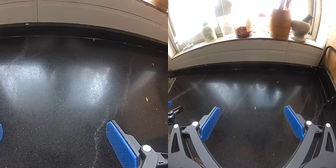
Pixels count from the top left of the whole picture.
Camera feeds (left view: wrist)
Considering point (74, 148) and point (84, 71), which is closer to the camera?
point (74, 148)

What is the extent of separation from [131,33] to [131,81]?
0.188 meters

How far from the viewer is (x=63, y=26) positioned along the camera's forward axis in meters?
0.358

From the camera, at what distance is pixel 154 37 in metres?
0.453

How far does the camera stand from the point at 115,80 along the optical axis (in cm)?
34.2

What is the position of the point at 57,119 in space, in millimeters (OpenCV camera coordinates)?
(-52, 72, 251)

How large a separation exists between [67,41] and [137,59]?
0.243 metres

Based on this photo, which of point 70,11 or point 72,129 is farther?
point 70,11

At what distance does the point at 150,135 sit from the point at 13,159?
1.056 feet

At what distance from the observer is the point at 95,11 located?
13.55 inches

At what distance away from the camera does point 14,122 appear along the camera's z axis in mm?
223

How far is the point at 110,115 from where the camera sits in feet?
0.938

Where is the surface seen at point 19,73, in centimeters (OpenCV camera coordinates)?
(-15.4, -2.6, 28.3)

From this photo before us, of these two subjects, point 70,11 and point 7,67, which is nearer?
point 7,67

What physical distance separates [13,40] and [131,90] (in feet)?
1.230

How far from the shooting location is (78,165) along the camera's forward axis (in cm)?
21.4

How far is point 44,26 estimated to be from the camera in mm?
346
